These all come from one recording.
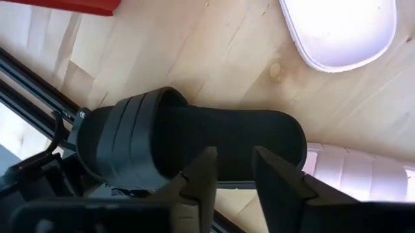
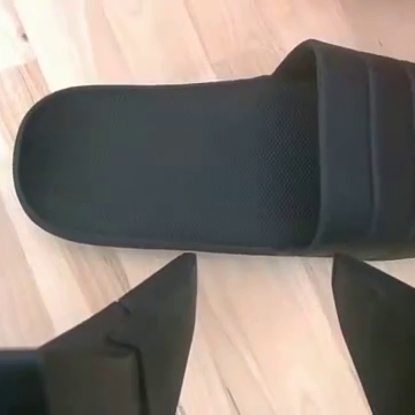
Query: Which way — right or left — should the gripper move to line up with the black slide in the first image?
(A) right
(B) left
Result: (B)
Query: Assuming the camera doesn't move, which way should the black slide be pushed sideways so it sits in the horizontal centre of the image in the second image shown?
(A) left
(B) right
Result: (A)
